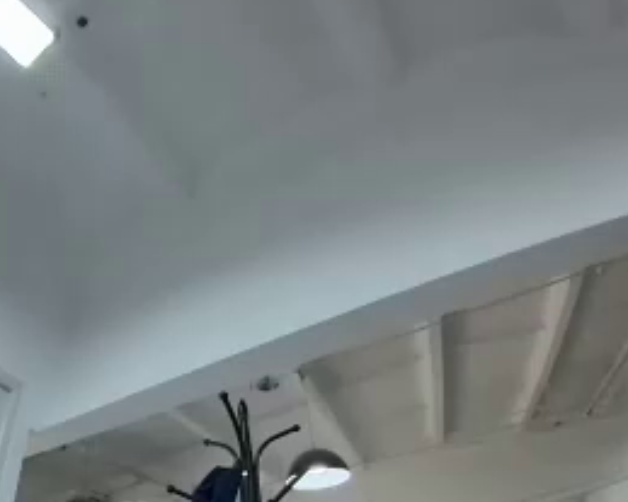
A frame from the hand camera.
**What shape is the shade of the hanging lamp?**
A dome

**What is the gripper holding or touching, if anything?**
Nothing that can be seen

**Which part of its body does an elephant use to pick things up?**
Its trunk

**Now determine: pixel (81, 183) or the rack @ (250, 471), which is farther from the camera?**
Farther: pixel (81, 183)

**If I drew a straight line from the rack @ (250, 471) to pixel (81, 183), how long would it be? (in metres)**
Roughly 2.24m.

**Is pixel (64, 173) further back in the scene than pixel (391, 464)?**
No.

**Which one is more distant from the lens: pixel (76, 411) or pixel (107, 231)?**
Pixel (107, 231).

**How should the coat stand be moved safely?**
Grip its central pole and keep it upright

